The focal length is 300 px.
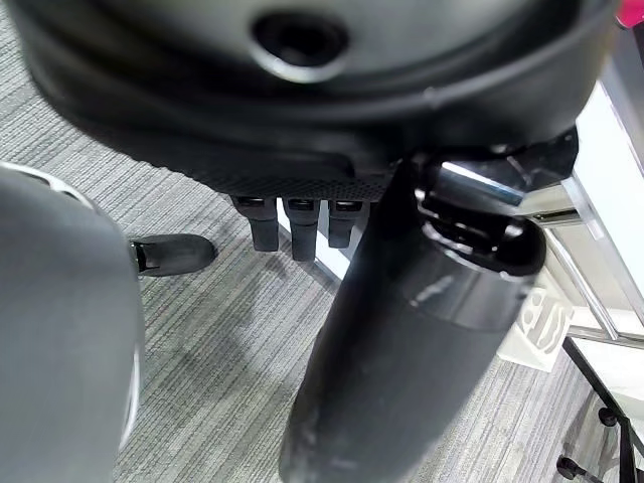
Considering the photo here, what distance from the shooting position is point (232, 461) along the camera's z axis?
587mm

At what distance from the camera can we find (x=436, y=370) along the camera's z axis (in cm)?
8.0

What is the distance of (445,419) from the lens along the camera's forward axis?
0.292ft

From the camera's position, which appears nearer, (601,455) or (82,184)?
(82,184)

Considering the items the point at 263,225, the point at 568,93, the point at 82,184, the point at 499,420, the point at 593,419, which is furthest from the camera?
the point at 593,419

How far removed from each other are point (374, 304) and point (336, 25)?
59mm

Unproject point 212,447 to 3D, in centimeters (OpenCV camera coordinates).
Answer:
(-22.9, 36.2, 57.1)

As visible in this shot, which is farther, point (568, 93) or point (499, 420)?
point (499, 420)

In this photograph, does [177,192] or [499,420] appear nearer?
[177,192]

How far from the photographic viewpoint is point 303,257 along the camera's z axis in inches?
7.25

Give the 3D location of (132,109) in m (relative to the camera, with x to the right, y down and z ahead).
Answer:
(-0.036, -0.025, 0.054)

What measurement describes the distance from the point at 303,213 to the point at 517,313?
0.321ft

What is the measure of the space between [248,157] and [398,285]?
4.5cm

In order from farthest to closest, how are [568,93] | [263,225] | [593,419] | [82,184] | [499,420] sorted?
[593,419]
[499,420]
[82,184]
[263,225]
[568,93]

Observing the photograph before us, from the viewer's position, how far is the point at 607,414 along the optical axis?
114.1cm

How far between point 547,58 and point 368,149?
32 mm

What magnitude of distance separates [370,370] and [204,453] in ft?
2.096

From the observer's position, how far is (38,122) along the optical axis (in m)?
0.475

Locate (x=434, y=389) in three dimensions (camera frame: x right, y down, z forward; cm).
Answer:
(2.6, 3.7, 8.2)

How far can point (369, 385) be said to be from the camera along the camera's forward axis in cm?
8.6

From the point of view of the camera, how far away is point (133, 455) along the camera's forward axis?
51.6 centimetres

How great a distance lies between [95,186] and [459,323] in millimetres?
616

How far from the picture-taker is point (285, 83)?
0.052 metres
